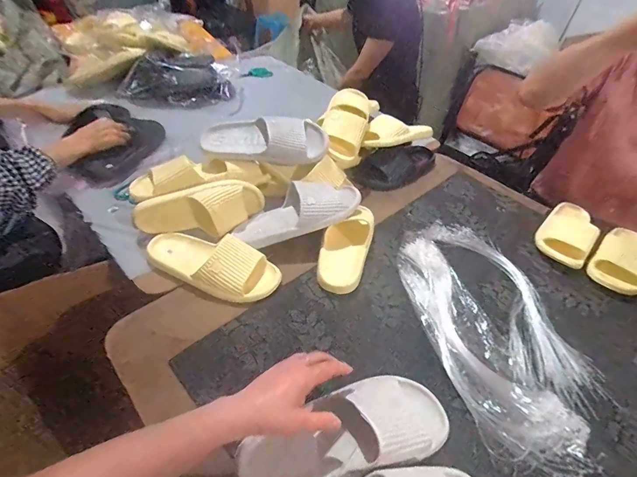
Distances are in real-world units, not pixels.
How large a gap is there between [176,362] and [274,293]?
191 millimetres

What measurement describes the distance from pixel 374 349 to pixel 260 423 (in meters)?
0.250

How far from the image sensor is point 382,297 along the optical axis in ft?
2.131

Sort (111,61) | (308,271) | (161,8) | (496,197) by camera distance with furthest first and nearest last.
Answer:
(161,8) → (111,61) → (496,197) → (308,271)

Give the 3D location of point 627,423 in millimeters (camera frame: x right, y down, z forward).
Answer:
(467, 280, 528)

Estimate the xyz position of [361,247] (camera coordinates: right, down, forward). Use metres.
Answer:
(0.086, 0.019, 0.698)

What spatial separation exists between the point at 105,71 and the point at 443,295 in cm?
114.0

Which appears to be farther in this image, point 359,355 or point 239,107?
point 239,107

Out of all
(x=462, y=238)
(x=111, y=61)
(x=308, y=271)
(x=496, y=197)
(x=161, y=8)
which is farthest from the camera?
(x=161, y=8)

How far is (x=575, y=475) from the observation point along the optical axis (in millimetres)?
464

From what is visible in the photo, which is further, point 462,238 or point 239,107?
point 239,107

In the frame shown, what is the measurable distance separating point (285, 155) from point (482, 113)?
196.5 cm

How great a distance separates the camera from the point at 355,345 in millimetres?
578

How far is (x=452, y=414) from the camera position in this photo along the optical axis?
0.512 meters

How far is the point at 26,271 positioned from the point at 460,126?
222.4 centimetres

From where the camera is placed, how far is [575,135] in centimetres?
91.0

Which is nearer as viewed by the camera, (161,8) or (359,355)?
(359,355)

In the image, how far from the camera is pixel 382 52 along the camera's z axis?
1.362 m

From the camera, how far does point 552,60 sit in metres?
0.777

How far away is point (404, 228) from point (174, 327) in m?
0.514

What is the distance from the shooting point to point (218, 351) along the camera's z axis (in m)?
0.547

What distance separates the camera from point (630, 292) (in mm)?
700

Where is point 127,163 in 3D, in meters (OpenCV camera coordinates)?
(-0.450, -0.176, 0.821)
